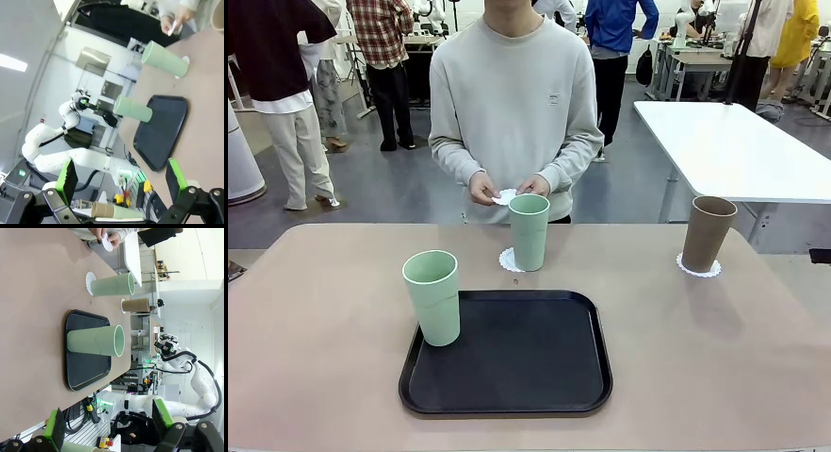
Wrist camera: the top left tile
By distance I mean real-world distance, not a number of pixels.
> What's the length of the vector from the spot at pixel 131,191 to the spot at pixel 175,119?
64.6 centimetres.
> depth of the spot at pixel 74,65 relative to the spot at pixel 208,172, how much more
393.0 centimetres.
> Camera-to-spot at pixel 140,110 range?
71.6 centimetres.
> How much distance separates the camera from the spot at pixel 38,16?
252.3 centimetres.
